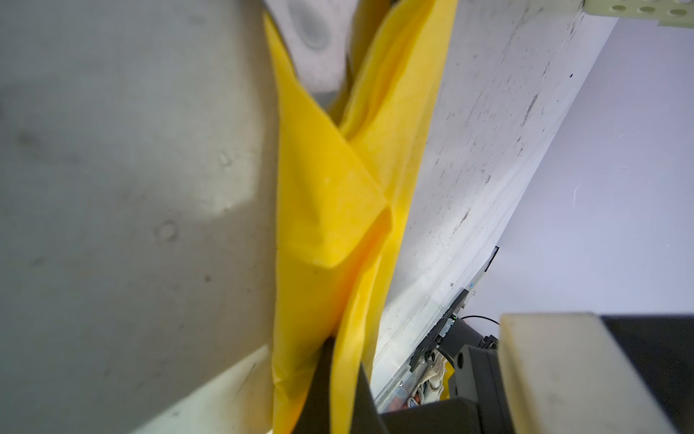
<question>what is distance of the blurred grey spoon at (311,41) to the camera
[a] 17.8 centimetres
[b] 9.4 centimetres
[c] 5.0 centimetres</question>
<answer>c</answer>
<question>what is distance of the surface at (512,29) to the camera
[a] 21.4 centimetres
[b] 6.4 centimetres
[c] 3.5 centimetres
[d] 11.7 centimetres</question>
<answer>d</answer>
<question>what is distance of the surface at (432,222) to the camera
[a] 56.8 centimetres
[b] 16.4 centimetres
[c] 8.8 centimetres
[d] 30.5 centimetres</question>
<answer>b</answer>
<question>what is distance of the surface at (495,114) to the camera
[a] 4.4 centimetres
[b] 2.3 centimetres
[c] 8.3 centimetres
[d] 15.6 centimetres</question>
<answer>d</answer>
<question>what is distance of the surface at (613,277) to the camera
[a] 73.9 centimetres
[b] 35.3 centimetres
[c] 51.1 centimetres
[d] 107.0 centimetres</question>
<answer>c</answer>
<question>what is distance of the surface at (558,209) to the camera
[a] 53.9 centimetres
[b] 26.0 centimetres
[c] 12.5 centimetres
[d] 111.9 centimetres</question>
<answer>a</answer>
